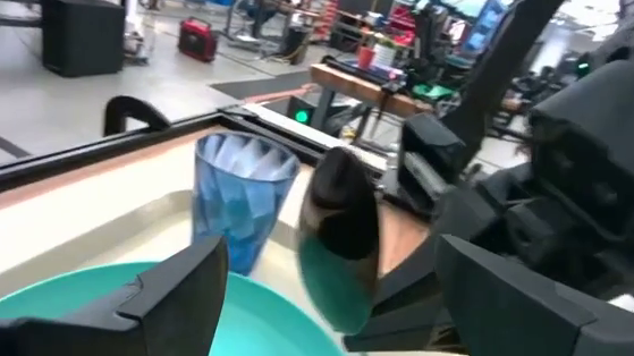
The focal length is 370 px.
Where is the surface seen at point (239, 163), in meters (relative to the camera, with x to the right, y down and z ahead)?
(-0.071, -0.013, 0.336)

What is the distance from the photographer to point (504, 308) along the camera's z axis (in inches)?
3.00

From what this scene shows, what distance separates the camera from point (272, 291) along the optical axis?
11.61 inches

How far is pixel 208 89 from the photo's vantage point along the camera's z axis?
3.46m

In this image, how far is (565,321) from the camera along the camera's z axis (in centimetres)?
6.1

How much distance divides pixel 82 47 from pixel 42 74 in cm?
35.2

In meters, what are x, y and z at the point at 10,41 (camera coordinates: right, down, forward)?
(-2.614, -1.167, 3.076)

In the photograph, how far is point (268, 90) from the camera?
12.963 ft

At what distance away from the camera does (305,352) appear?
0.28 m

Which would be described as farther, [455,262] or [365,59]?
[365,59]

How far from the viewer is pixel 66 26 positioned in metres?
2.63

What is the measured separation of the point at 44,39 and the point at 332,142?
3.05 m

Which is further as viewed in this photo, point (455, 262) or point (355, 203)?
point (355, 203)

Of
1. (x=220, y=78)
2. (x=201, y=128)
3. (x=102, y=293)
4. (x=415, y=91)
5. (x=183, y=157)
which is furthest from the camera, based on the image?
(x=220, y=78)

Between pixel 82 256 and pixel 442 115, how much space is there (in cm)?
45.9

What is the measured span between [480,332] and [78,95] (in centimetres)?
308.9

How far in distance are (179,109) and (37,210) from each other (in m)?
2.71

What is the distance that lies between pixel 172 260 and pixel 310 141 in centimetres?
59.9

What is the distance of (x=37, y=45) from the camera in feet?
10.33

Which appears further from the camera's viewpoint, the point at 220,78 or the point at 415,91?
the point at 220,78

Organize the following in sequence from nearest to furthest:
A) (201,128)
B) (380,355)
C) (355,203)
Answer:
(355,203) < (380,355) < (201,128)

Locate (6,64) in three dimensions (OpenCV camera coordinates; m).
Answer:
(-2.284, -0.838, 2.641)

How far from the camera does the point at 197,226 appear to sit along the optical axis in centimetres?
31.3
